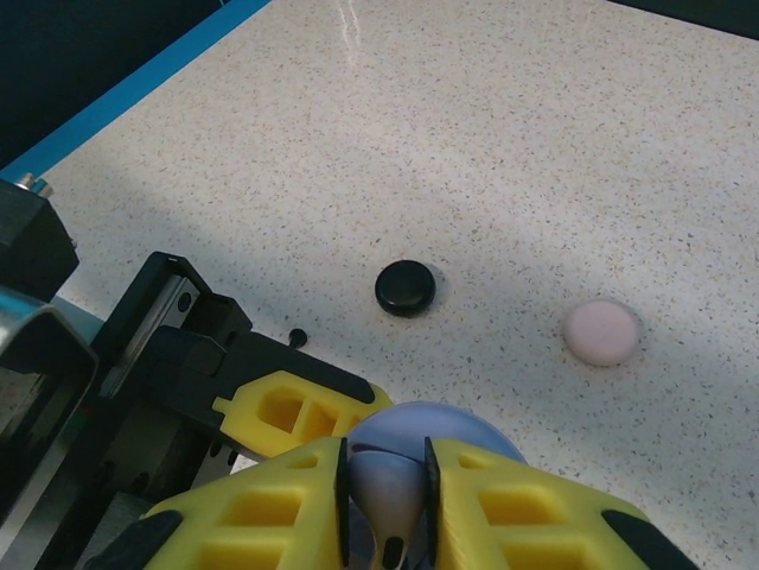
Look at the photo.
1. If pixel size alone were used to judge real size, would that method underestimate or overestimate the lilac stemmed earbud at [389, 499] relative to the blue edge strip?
Overestimate.
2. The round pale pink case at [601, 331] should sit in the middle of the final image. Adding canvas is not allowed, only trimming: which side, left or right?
Left.
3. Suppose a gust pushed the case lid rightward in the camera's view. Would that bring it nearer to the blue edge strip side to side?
No.
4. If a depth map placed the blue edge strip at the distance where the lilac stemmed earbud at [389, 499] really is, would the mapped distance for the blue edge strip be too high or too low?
Too low.
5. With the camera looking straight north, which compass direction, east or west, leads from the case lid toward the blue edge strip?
West.
